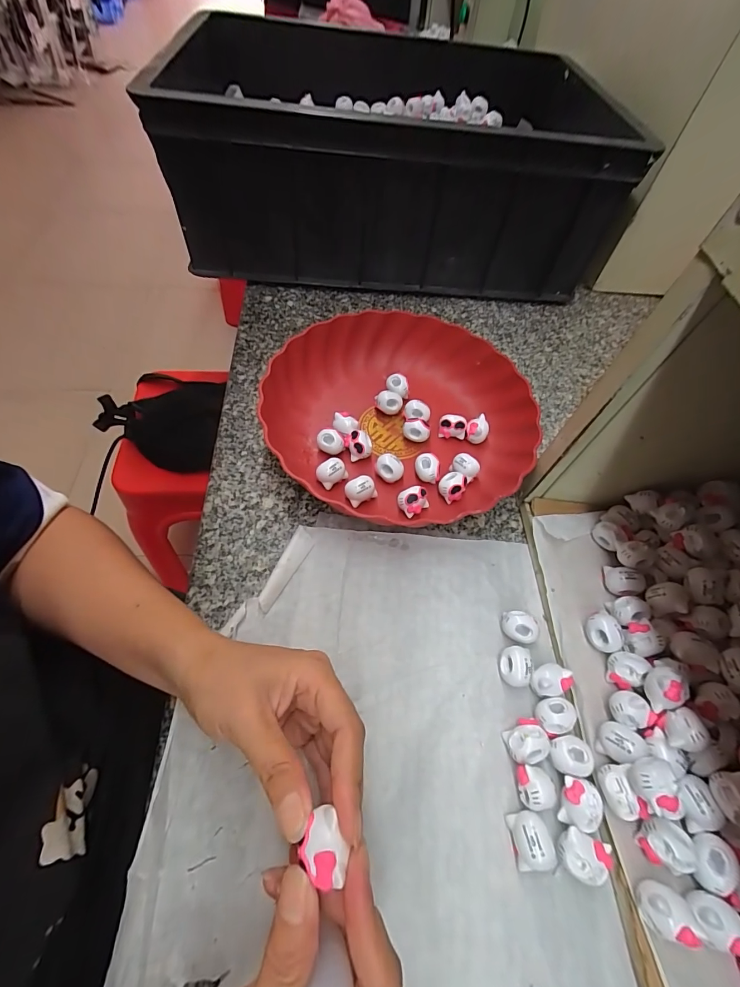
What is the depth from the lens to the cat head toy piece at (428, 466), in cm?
35.0
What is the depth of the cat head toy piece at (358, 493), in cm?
33.2
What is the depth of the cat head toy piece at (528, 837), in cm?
22.2
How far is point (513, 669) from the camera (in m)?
0.261
